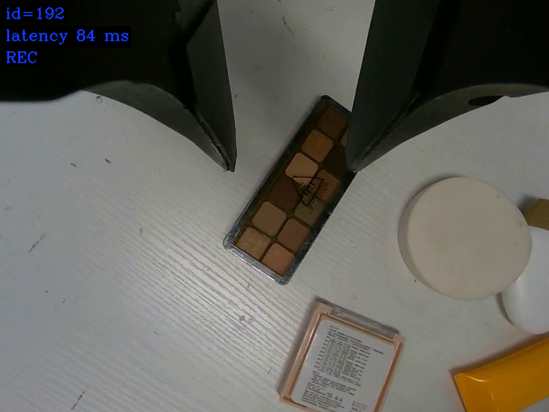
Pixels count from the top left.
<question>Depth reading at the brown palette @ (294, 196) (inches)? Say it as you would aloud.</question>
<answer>ten inches</answer>
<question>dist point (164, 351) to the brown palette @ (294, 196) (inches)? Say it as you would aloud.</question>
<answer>five inches</answer>
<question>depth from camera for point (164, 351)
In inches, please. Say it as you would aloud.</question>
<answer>nine inches</answer>
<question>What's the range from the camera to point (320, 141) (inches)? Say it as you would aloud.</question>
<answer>ten inches</answer>
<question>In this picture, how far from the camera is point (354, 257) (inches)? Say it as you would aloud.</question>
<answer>ten inches</answer>
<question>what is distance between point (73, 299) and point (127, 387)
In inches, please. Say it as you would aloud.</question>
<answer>three inches</answer>
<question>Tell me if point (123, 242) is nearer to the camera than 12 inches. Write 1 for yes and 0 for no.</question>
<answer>1</answer>
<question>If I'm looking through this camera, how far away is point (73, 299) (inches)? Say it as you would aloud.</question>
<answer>nine inches</answer>
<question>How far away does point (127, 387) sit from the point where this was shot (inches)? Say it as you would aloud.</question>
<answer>nine inches</answer>
